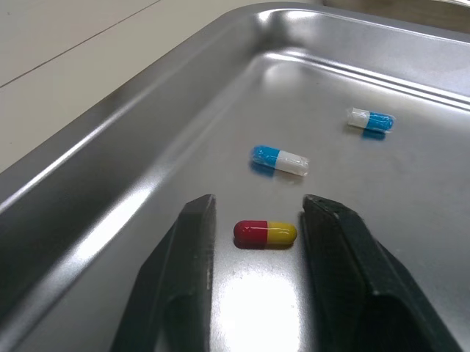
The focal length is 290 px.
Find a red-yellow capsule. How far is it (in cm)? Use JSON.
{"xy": [248, 231], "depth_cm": 9.2}
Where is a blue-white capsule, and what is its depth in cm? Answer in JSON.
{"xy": [265, 155], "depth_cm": 11.3}
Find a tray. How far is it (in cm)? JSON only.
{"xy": [273, 73], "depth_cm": 15.8}
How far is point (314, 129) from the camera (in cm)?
13.1
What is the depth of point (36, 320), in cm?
7.8
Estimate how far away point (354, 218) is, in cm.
7.5
